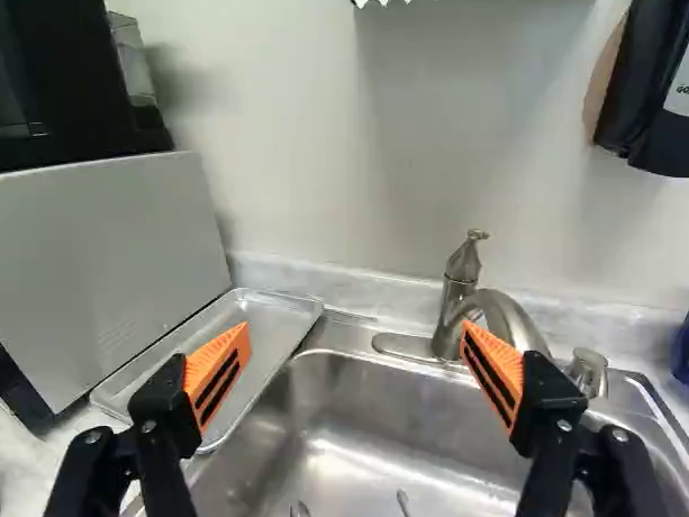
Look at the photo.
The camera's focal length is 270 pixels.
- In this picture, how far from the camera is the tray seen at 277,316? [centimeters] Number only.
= 55.5
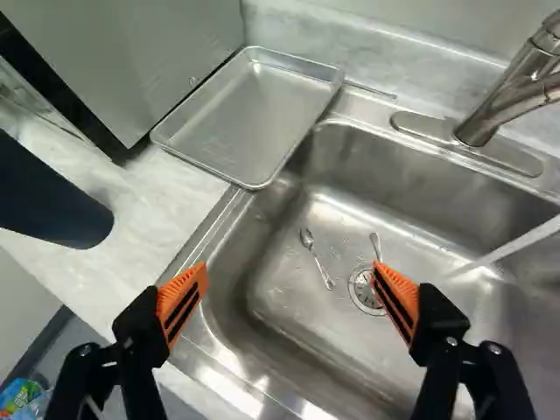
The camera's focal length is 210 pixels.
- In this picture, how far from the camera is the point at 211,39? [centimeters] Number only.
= 36.9
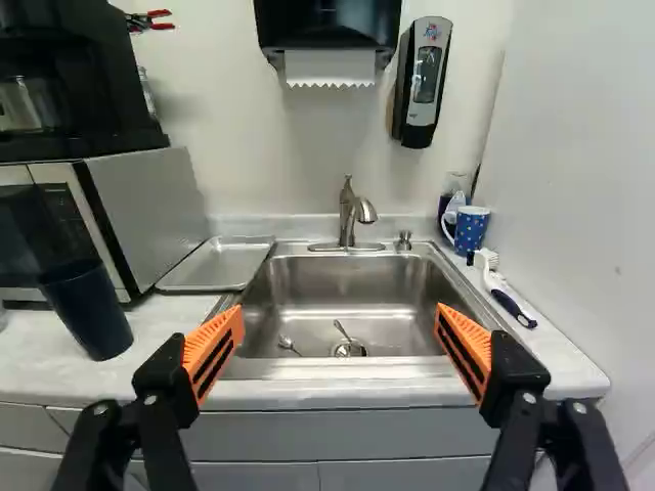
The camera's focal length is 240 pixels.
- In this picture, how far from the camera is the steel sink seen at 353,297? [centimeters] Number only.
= 81.6
